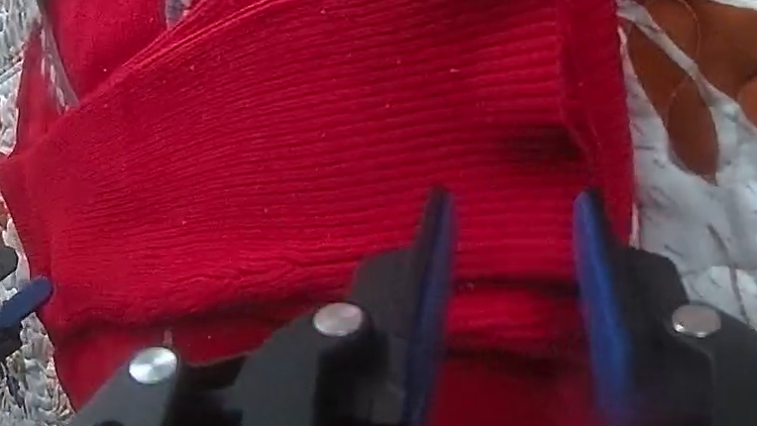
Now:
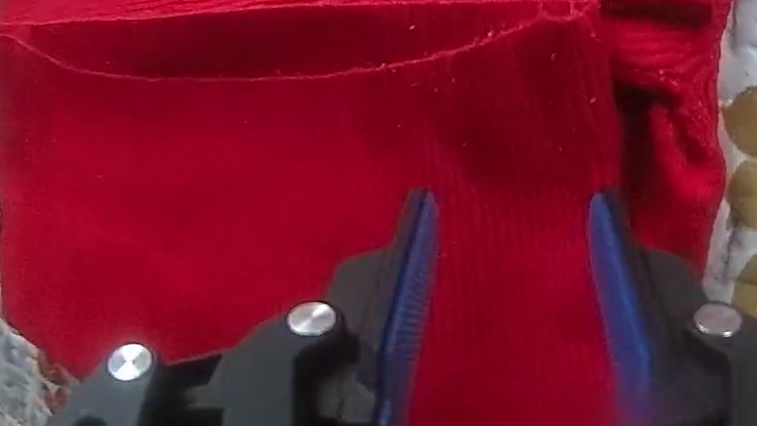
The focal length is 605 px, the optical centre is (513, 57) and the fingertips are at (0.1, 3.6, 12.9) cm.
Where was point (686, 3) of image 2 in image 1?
[553, 276]
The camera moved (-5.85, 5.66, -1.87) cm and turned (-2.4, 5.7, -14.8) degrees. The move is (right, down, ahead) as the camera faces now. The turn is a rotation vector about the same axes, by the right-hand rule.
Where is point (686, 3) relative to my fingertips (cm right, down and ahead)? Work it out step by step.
Match in image 1: (553, 276)
Lens distortion: small
With the camera's turn undone = (553, 276) rotated by (2.4, -5.7, 14.8) degrees = (440, 244)
Shift in x = 440 − 686 = -246 px
Pixels from centre = 440 − 513 = -73 px
Depth = (focal length × move right − pixels from centre × move ahead) ÷ shift = (605 × (-5.85) − (-73) × (-1.87)) ÷ (-246) = (-3539.25 − 136.51) ÷ (-246) = -3675.76 ÷ (-246) = 14.9 cm
Right of the camera = (x − centre x) × depth ÷ focal length = (686 − 513) × 14.9 ÷ 605 = 4.3 cm
Down from the camera = (y − centre y) × depth ÷ focal length = (3 − 57) × 14.9 ÷ 605 = -1.3 cm
Offset = (right, down, depth) − fingertips = (4.3, -1.3, 14.9) − (0.1, 3.6, 12.9) = (4.2, -4.9, 2.0) cm
Between the fingers? no
